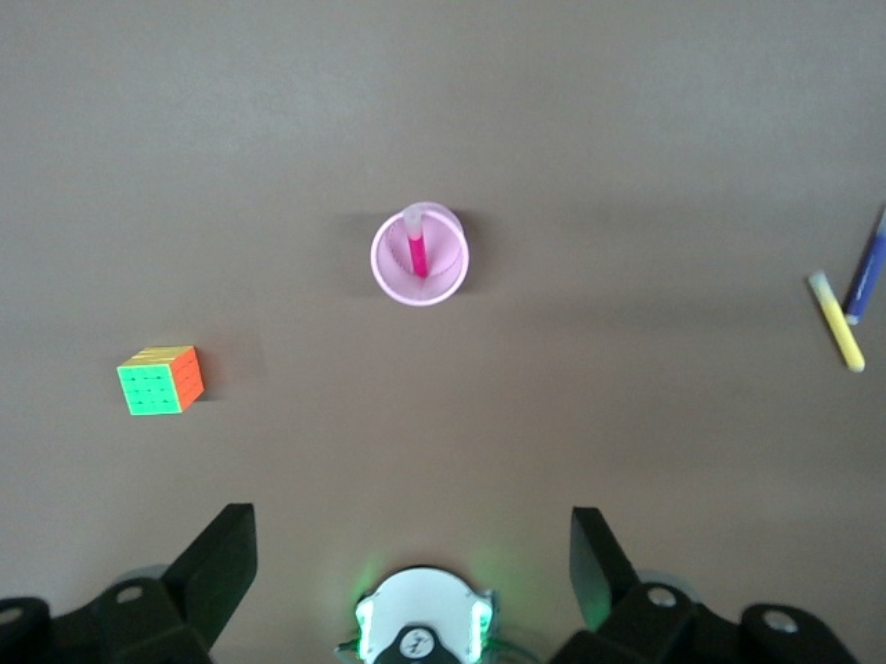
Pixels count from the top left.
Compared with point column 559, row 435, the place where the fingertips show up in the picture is lower.
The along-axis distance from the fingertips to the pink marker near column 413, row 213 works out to 322 millimeters.
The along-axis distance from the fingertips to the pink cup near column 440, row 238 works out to 409 millimeters.
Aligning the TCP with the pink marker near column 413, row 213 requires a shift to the left.
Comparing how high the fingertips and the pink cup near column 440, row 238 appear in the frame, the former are lower.
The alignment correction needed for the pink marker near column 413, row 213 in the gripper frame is 20 millimeters left and 144 millimeters up.
